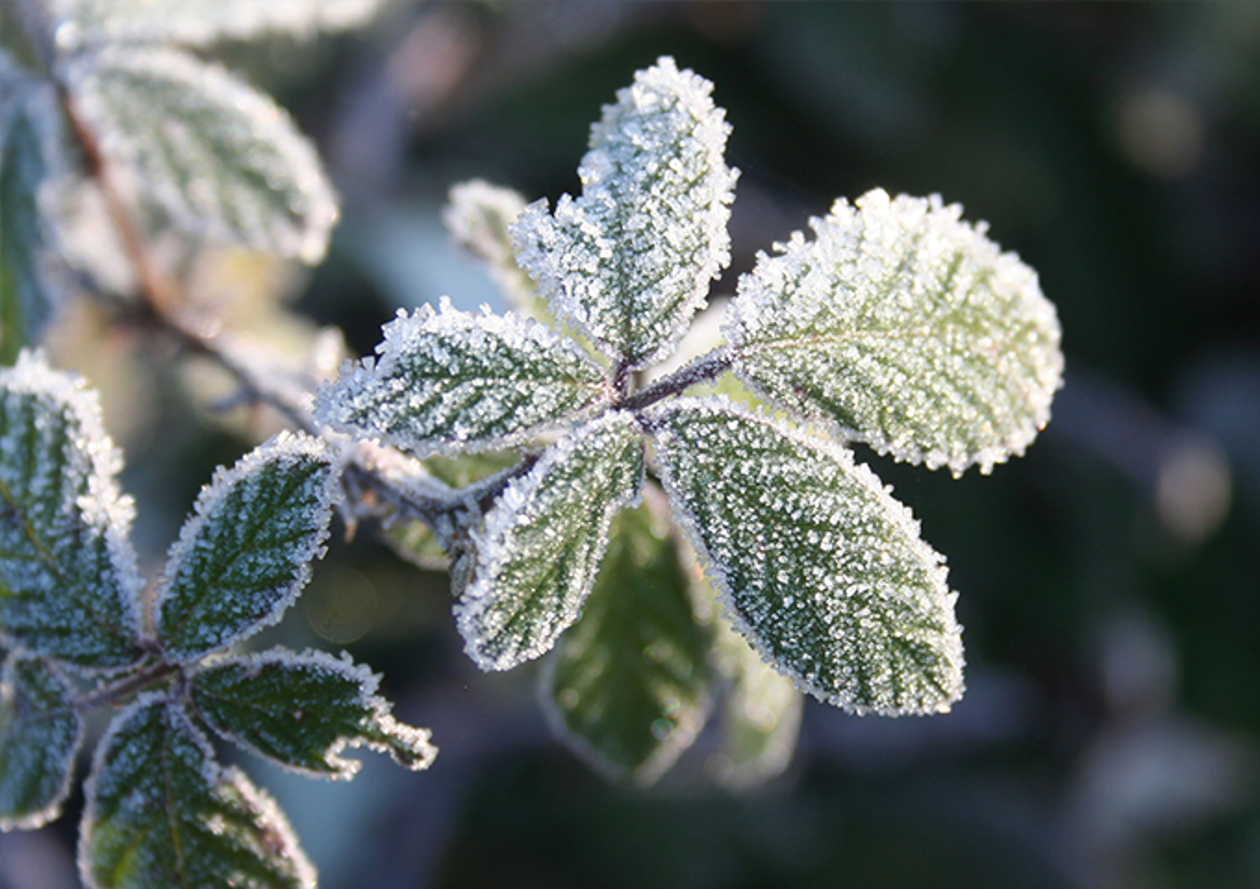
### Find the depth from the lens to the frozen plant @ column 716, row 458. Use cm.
Relative to the camera, the frozen plant @ column 716, row 458 sits at a depth of 17.7cm.

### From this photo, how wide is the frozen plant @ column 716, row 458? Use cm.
The physical width of the frozen plant @ column 716, row 458 comes out to 8.3cm.

